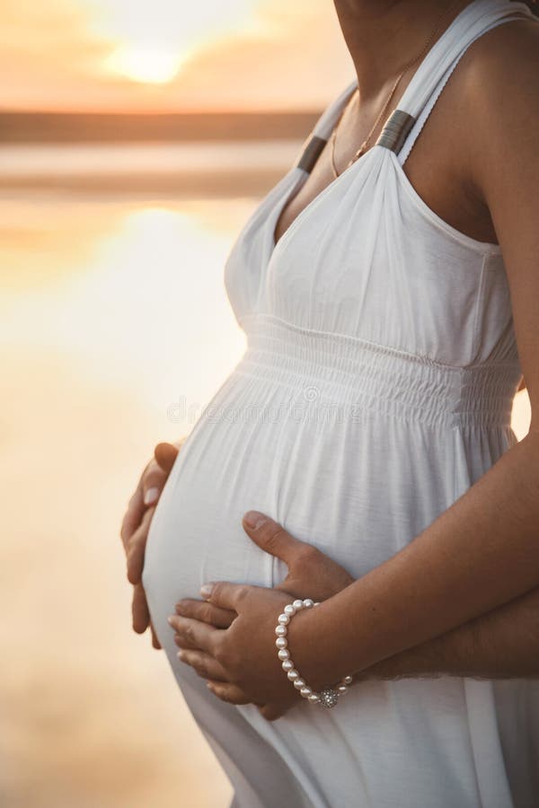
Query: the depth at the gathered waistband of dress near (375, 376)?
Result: 97.7 centimeters
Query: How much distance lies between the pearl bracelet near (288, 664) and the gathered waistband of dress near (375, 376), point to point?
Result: 19.5 centimeters
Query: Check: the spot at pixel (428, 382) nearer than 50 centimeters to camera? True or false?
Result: false
